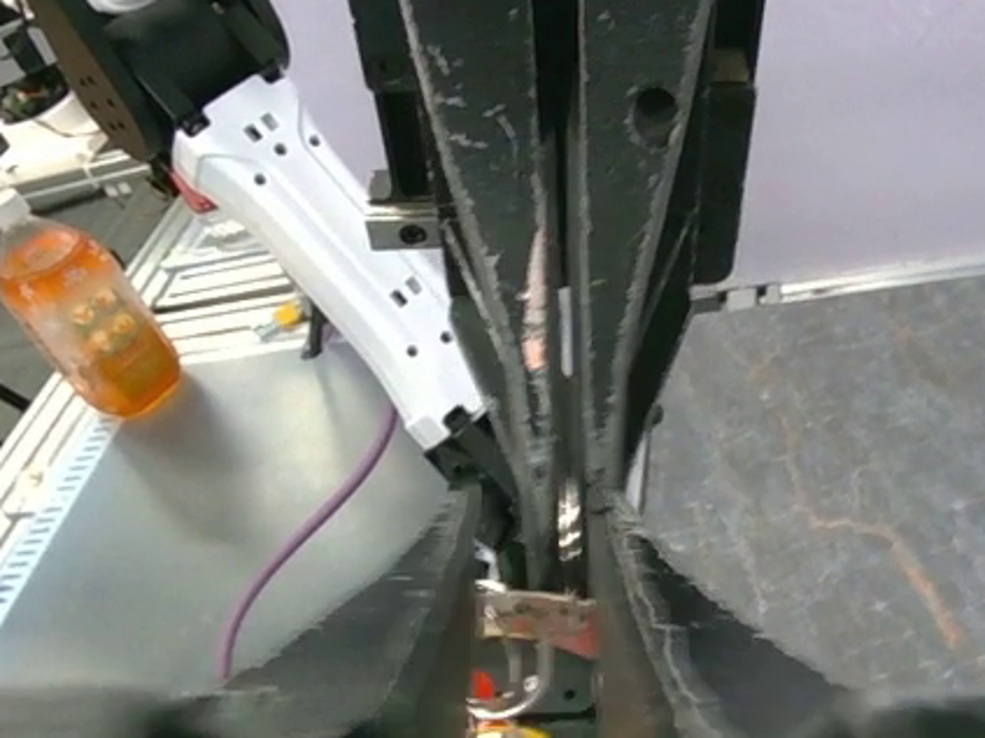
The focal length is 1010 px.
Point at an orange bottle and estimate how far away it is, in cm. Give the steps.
Position in the image: (66, 289)
Endpoints: (28, 335), (117, 267)
Apparent span = √((117 − 28)² + (335 − 267)²) = 112 px
Physical span ≈ 8.6 cm
Distance = focal length × physical span ÷ apparent span = 1010 × 8.6 ÷ 112 = 77.6 cm
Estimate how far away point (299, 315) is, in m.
0.898
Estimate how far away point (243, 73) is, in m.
0.488
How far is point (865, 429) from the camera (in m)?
0.616
